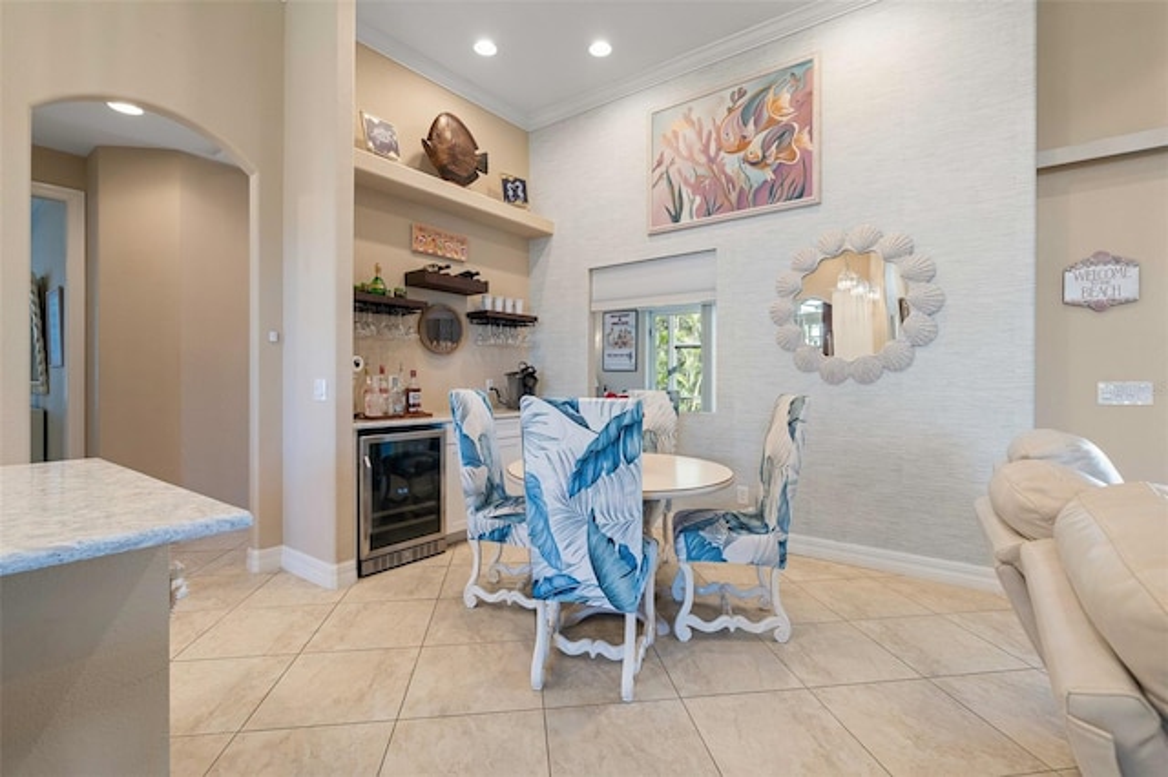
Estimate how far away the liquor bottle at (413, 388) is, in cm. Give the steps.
Endpoints: (413, 369), (413, 414)
True size ≈ 31.8 cm
Apparent size = 414 - 369 = 45 px
Focal length ≈ 500 px
Distance = focal length · true size / apparent size = 500 · 31.8 / 45 = 353.3 cm
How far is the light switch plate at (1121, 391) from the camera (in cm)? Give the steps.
Endpoints: (1096, 393), (1153, 393)
True size ≈ 31.7 cm
Apparent size = 1153 - 1096 = 57 px
Distance = focal length · true size / apparent size = 500 · 31.7 / 57 = 278.1 cm
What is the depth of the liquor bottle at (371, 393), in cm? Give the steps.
Endpoints: (368, 374), (372, 418)
True size ≈ 28.8 cm
Apparent size = √((372 - 368)² + (418 - 374)²) = 44 px
Distance = focal length · true size / apparent size = 500 · 28.8 / 44 = 327.3 cm
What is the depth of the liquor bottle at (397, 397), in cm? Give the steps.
Endpoints: (396, 374), (396, 416)
True size ≈ 28.7 cm
Apparent size = 416 - 374 = 42 px
Distance = focal length · true size / apparent size = 500 · 28.7 / 42 = 341.7 cm
